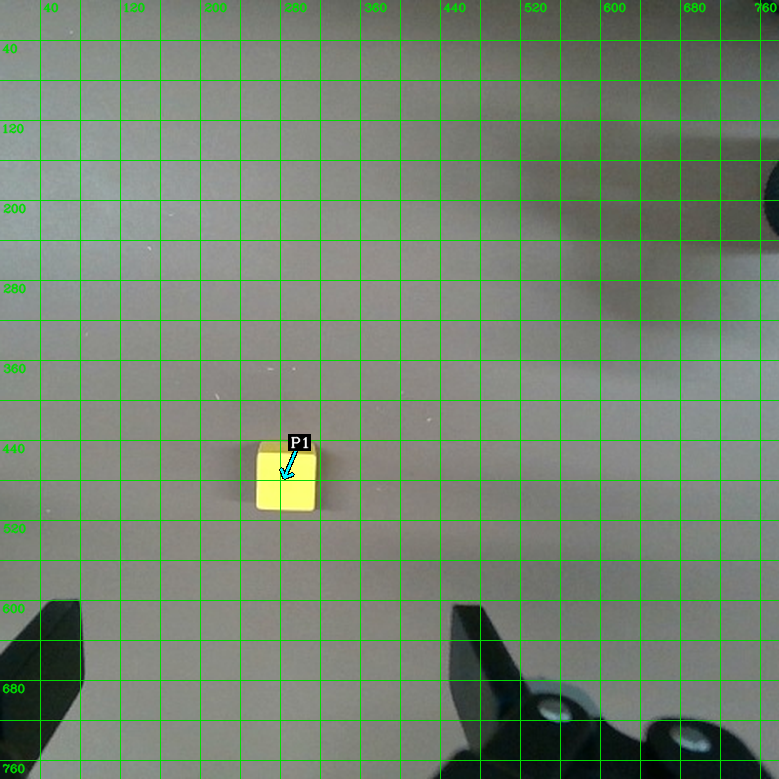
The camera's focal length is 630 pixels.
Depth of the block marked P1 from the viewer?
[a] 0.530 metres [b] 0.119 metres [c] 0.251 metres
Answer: [a]
